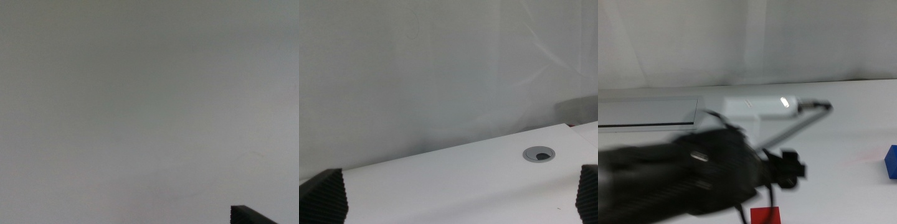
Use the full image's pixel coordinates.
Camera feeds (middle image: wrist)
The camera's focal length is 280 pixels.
the round grommet near [540, 154] distance along gripper axis: 36.8 cm.
the round grommet near [540, 154] horizontal offset from tool tip: 15.7 cm right.
